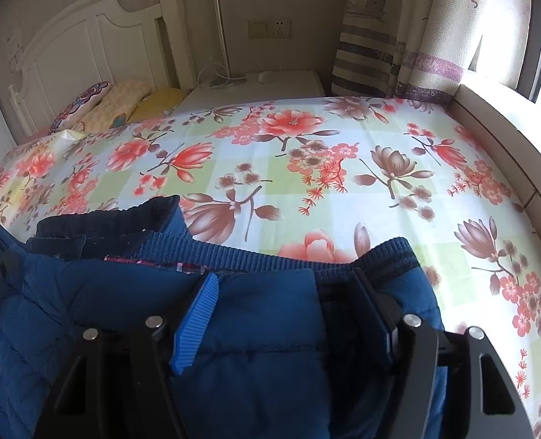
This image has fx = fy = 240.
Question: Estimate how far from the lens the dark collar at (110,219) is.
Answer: 18.0 centimeters

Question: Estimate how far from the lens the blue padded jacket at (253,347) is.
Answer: 9.4 centimeters

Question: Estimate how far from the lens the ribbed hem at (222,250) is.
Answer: 14.5 centimeters

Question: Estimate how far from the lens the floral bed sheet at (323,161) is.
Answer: 23.3 centimeters

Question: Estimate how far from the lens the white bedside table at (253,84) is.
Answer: 77.6 centimeters

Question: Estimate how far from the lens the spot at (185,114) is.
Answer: 34.0 centimeters

